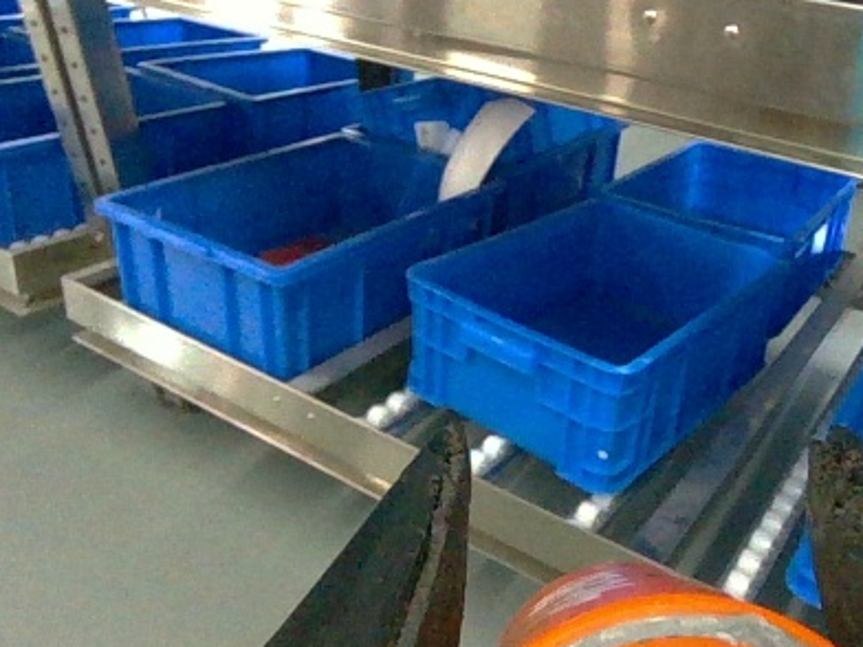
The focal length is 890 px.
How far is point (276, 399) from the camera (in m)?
1.076
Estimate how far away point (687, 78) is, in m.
0.588
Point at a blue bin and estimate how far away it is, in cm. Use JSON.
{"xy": [311, 311], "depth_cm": 107.6}
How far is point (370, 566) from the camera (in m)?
0.073
